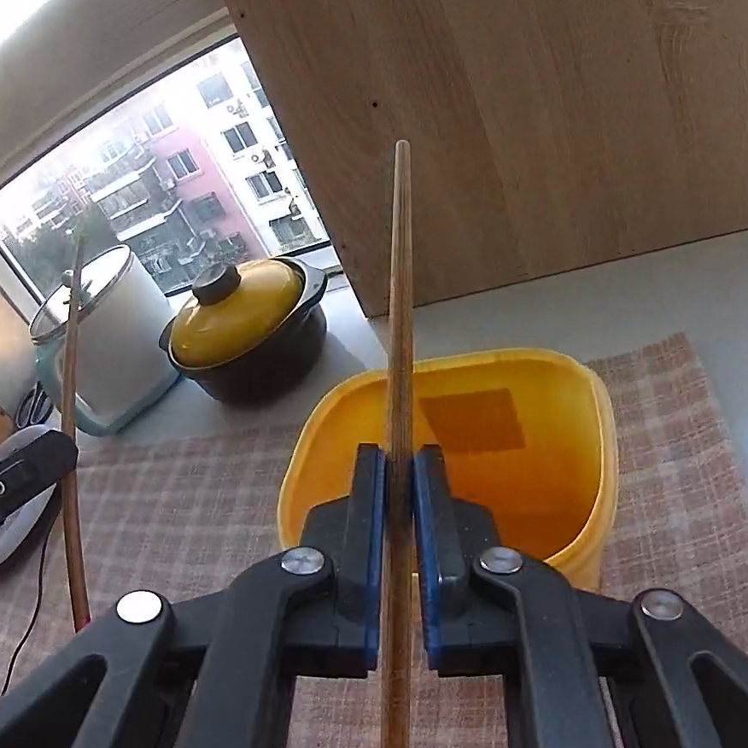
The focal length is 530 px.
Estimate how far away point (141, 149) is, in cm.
60.4
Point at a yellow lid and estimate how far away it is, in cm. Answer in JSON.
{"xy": [235, 306], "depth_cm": 47.8}
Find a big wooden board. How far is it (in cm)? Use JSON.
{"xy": [590, 13], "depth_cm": 35.4}
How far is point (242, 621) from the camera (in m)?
0.06
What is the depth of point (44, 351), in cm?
48.8
